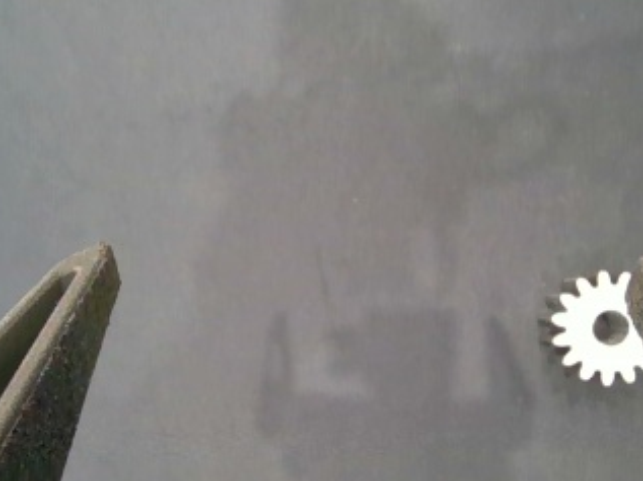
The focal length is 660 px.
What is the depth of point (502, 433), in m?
0.325
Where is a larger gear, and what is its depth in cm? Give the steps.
Pixel: (595, 335)
Edge pixels: (584, 278), (607, 385)
Apparent size = √((607 − 584)² + (385 − 278)²) = 109 px
True size ≈ 5.0 cm
Distance from the camera = focal length × true size / apparent size = 660 × 5.0 / 109 = 30.3 cm
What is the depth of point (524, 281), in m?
0.324
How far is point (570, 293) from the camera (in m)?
0.319
